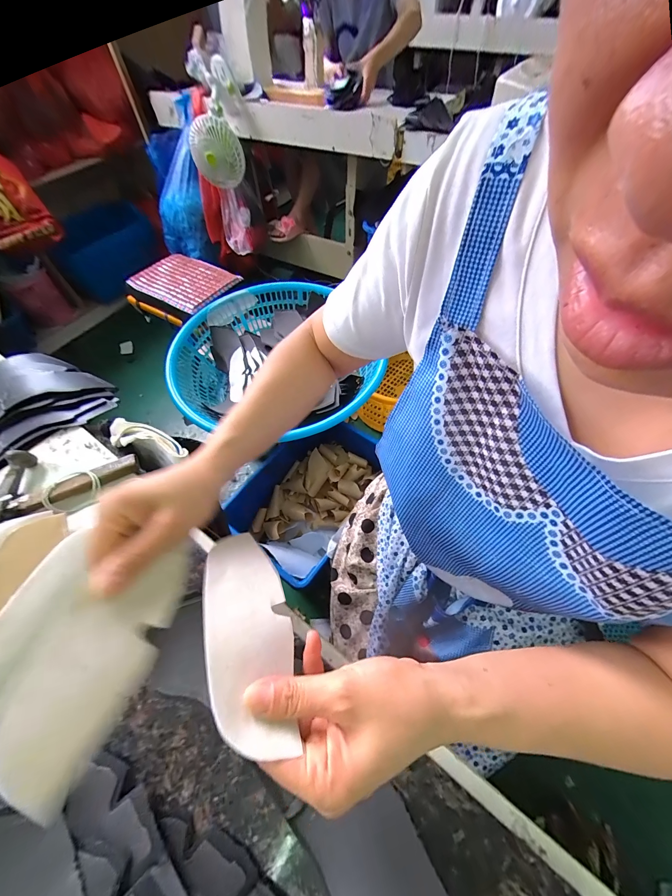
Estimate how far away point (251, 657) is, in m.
0.227
